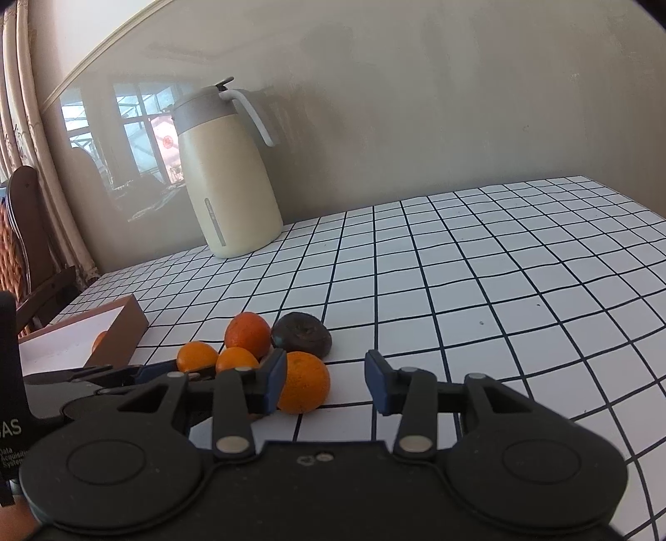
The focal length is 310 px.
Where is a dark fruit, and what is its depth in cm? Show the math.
Pixel: (296, 331)
Opposite edges: (273, 327), (331, 339)
Size in the image = √((331 − 273)² + (339 − 327)²) = 59 px
True size ≈ 4.4 cm
Distance = focal length × true size / size in the image = 310 × 4.4 / 59 = 23.1 cm
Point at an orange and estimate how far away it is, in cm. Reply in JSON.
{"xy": [306, 388], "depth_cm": 17.2}
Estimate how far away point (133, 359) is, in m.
0.293
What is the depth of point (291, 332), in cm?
21.9
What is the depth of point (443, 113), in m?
0.441
